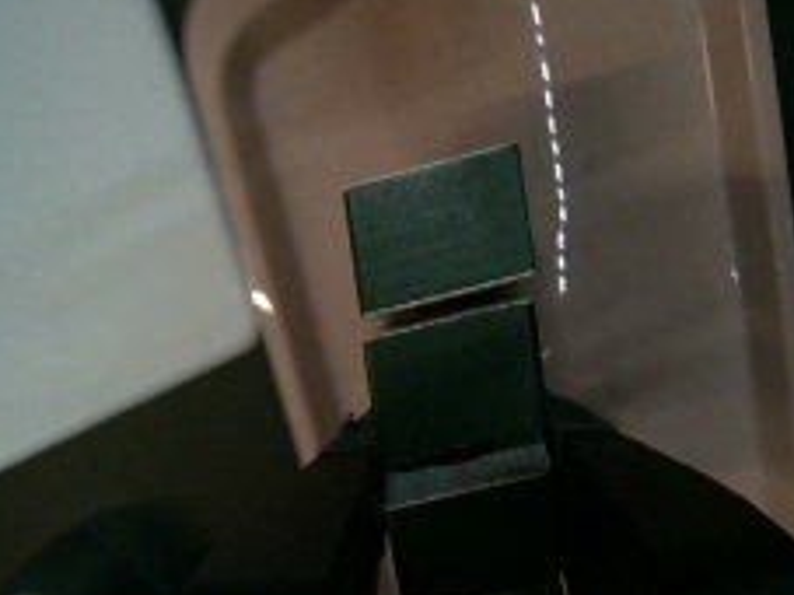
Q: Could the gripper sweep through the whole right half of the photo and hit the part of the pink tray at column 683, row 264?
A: yes
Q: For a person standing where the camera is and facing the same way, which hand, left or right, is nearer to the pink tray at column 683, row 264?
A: right
